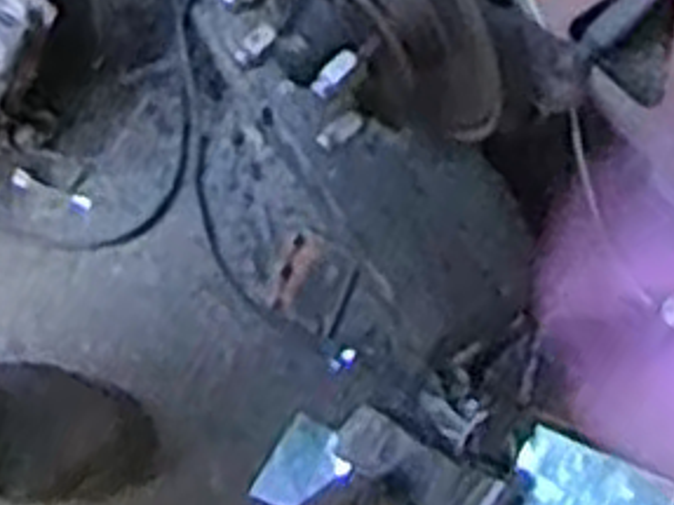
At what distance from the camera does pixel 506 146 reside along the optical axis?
4.557 feet

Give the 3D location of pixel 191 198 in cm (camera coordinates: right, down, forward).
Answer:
(-13.4, -4.9, 137.1)

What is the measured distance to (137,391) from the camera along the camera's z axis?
1289mm

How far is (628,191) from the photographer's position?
1.349 m

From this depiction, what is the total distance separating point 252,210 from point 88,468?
28.6 cm

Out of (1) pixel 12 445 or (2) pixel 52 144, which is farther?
(2) pixel 52 144

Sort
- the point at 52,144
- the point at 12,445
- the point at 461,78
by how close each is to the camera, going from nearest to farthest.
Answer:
1. the point at 461,78
2. the point at 12,445
3. the point at 52,144

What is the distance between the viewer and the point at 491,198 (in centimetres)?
125.2

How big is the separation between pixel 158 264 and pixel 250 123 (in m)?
0.159

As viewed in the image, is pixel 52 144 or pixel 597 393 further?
pixel 52 144

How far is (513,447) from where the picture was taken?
1251mm

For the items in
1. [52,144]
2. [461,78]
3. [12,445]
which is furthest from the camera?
[52,144]

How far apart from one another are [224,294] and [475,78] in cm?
48.4

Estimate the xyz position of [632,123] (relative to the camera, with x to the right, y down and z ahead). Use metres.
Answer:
(0.270, -0.118, 1.380)

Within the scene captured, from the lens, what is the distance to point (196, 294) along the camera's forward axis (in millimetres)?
1332

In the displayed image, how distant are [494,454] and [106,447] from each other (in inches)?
12.74

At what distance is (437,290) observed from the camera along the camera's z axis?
121.3 centimetres

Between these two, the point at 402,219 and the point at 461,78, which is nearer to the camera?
the point at 461,78

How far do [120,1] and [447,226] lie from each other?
1.413ft

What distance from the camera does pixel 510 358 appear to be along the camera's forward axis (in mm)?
1277

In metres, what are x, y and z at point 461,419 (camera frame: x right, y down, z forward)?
(0.106, 0.142, 1.269)

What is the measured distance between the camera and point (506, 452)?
1.250 metres

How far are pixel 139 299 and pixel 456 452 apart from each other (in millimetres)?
313
